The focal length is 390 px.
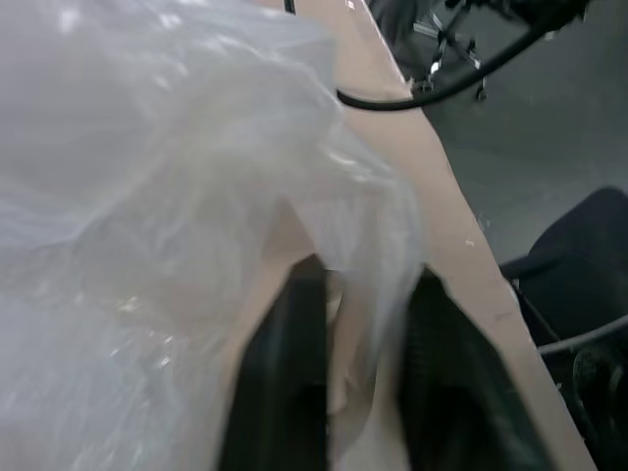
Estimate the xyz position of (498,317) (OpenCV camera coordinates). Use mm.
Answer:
(88, 38, 181)

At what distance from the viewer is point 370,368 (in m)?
0.072

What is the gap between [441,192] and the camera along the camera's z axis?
20.9cm

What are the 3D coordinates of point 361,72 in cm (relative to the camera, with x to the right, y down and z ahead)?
(3.0, -10.1, 23.6)

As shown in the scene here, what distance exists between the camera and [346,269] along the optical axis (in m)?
0.077

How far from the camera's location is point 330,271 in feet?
0.248

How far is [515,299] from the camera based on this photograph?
191 mm

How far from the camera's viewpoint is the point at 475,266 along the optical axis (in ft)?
0.631

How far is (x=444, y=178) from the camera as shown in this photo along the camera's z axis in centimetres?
21.6

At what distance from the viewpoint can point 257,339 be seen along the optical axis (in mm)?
68

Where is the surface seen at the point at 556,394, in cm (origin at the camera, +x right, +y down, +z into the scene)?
(10.9, 7.1, 16.9)

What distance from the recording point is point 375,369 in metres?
0.073
